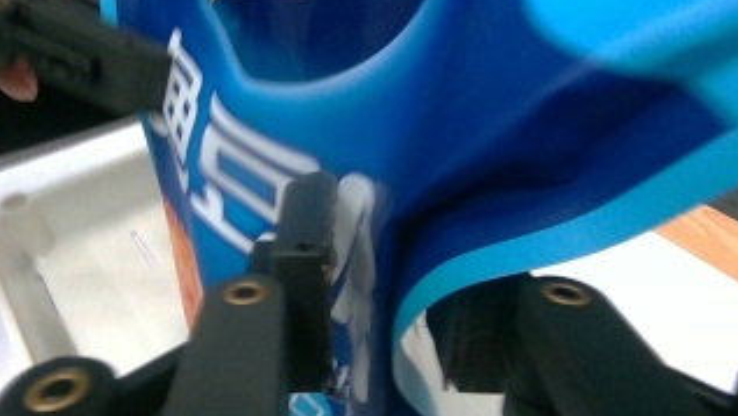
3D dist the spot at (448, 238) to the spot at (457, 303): 16 millimeters
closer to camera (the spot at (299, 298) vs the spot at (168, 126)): the spot at (299, 298)
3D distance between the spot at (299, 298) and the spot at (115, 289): 228 millimeters
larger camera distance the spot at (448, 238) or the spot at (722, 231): the spot at (722, 231)
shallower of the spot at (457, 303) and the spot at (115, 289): the spot at (457, 303)
